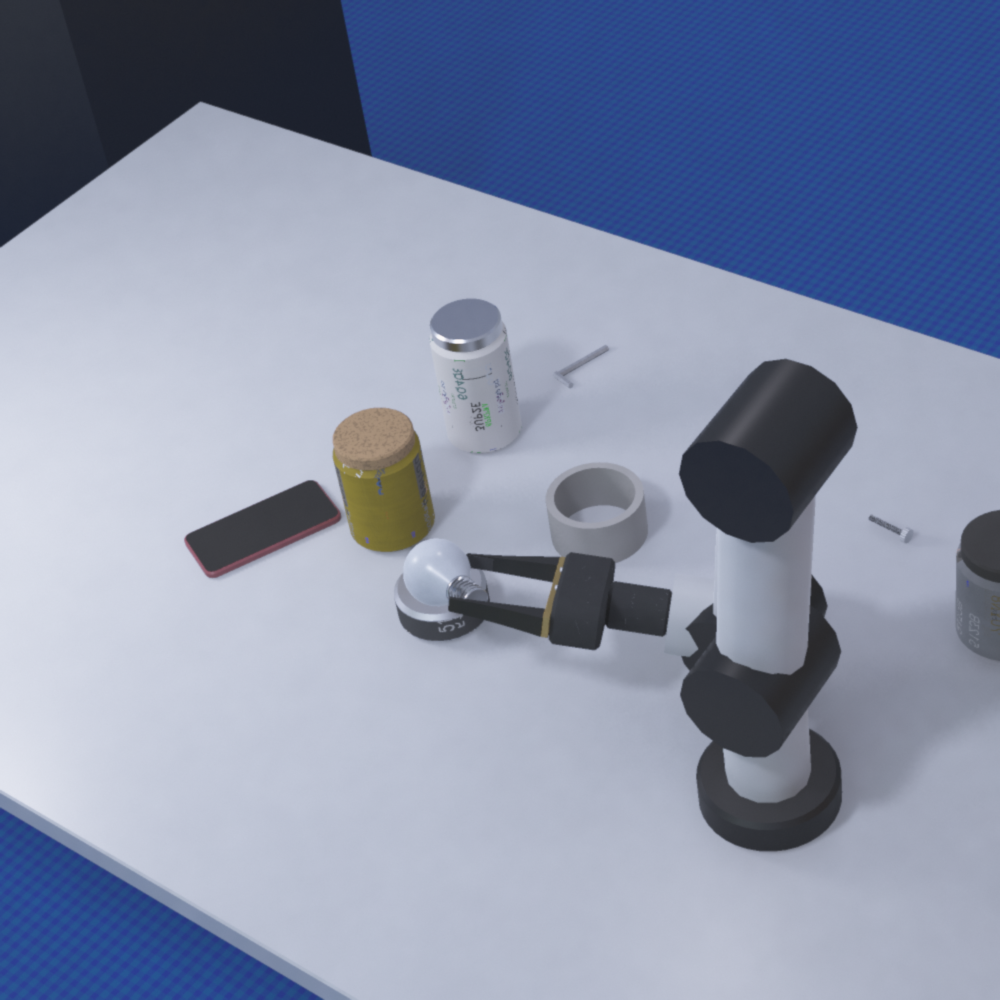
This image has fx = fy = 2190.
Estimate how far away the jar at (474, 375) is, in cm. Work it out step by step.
Real span ≈ 15.4 cm
Edges: (461, 299), (487, 452)
Span in pixels = √((487 - 461)² + (452 - 299)²) = 155 px
Distance = focal length · real span / span in pixels = 2190 · 15.4 / 155 = 217.6 cm
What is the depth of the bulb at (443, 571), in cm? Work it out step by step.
Real span ≈ 5.8 cm
Edges: (403, 576), (470, 568)
Span in pixels = √((470 - 403)² + (576 - 568)²) = 67 px
Distance = focal length · real span / span in pixels = 2190 · 5.8 / 67 = 189.6 cm
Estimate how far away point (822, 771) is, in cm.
176.1
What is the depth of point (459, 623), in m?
1.961
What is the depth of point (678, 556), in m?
2.019
